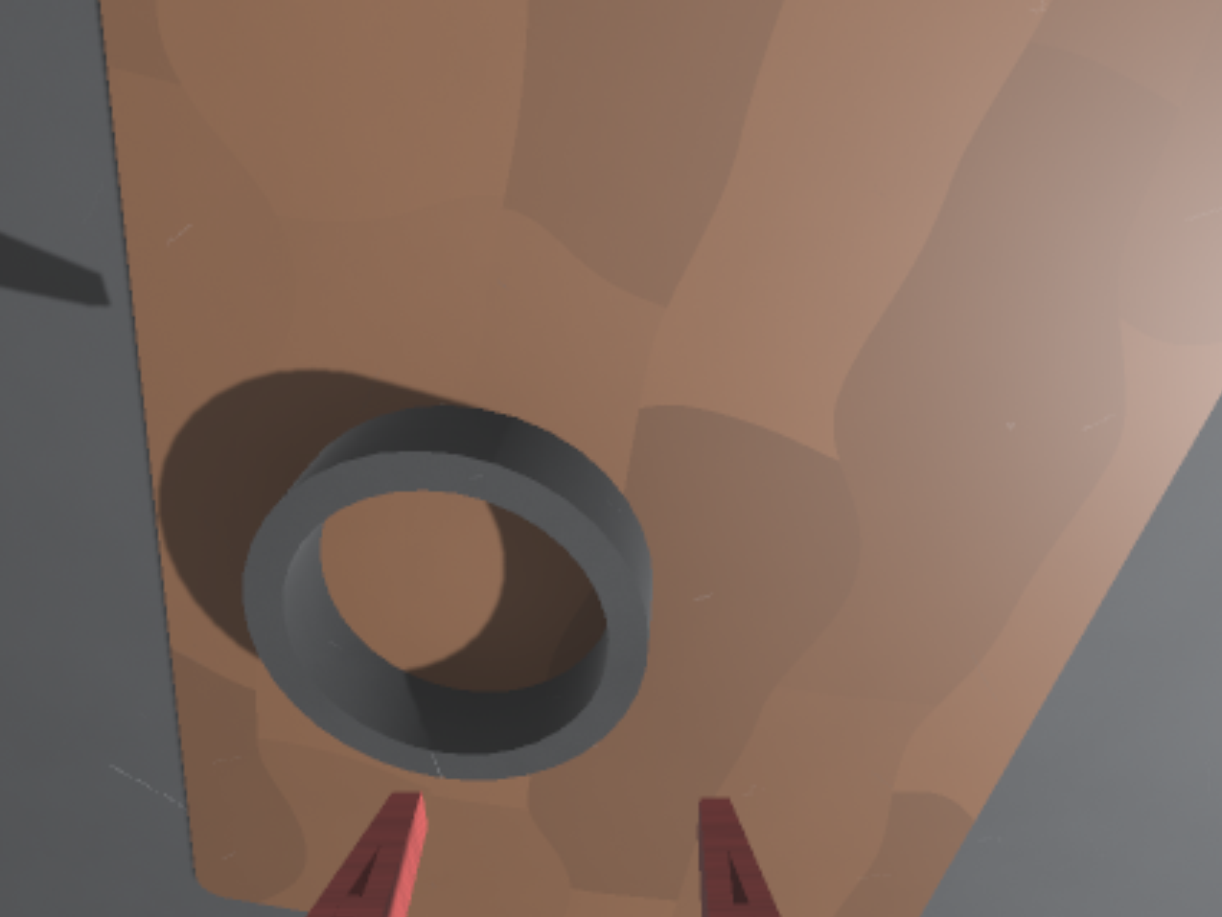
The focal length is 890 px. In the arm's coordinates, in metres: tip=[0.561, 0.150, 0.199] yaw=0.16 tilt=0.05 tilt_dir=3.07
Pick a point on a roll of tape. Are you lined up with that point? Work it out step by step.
Roll of tape: at (403, 699)
Going straight down, the gripper lands at: (619, 458)
Gap right in the picture ≈ -0.057 m
Gap up in the picture ≈ -0.069 m
Picture right, in the arm's axes = (cos(yaw), sin(yaw)) = (cos(0.16), sin(0.16)) = (0.987, 0.159)
Picture up, in the arm's axes = (-sin(yaw), cos(yaw)) = (-0.159, 0.987)
Move = gap right × picture right + gap up × picture up = -0.057 × (0.987, 0.159) + (-0.069) × (-0.159, 0.987) = (-0.045, -0.077) m
New position = tip + move = (0.561, 0.150) + (-0.045, -0.077) = (0.516, 0.073) m
Distance to move = √((-0.045)² + (-0.077)²) = 0.089 m
Lined up (within 0.02 m)? 0.089 ≥ 0.02, so no
